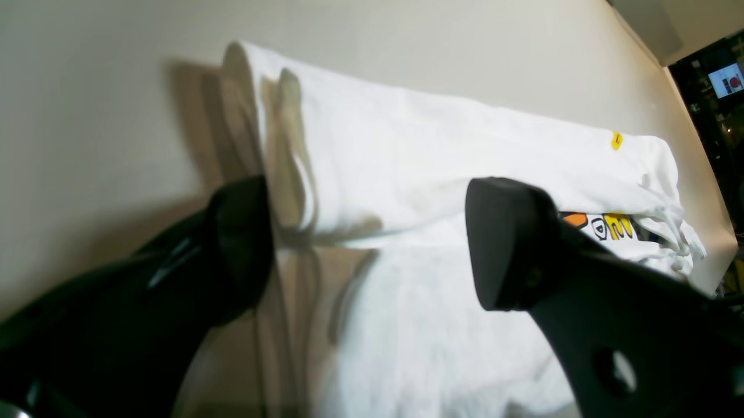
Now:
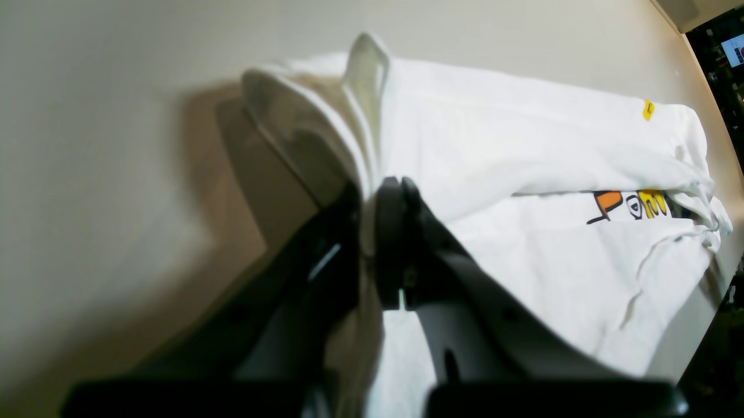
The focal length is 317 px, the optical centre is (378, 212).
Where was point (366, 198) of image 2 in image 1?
moved
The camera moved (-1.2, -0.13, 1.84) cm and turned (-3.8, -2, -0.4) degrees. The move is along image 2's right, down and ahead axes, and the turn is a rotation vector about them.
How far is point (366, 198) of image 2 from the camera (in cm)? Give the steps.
Same point in image 1: it moved, so can't triangulate
Depth ≈ 10.6 cm
